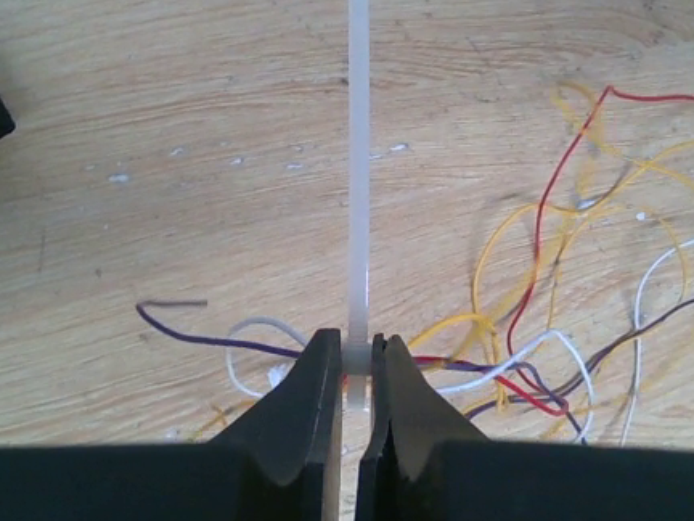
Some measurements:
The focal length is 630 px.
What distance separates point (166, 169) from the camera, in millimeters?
About 286 millimeters
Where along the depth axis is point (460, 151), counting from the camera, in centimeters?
About 32.0 centimeters
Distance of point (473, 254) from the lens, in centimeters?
About 31.4 centimeters
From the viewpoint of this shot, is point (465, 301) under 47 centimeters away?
Yes
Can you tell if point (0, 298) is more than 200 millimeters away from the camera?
Yes
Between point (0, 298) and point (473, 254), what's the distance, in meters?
About 0.215 meters
